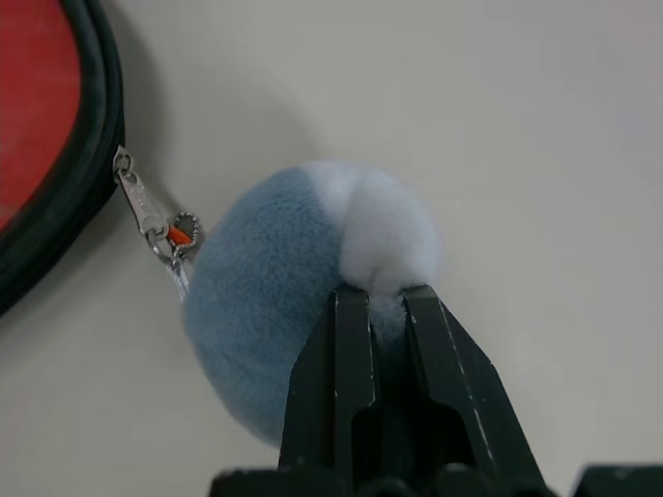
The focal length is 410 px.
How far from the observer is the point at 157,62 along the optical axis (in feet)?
0.50

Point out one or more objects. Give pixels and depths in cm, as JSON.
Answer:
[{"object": "small metal clasp", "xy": [170, 236], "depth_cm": 13.7}]

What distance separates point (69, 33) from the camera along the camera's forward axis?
0.453ft

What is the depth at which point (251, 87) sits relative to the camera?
6.58 inches

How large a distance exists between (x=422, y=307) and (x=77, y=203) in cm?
11.2

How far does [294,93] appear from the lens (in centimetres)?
17.6

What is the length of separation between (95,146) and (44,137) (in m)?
0.02

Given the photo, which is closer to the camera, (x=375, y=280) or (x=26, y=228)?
(x=375, y=280)

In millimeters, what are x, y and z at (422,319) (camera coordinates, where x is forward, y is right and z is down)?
(75, 17, 13)

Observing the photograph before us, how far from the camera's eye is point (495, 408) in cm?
6.1

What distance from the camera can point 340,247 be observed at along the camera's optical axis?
90mm

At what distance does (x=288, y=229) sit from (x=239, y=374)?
0.04 m

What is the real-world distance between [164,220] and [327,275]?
7.5 cm

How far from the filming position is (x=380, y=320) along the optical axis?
0.260 ft

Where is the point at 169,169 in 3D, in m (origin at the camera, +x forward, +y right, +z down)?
(0.143, -0.055, -0.027)

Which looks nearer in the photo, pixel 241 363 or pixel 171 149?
pixel 241 363

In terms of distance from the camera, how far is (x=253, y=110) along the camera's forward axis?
16.5cm
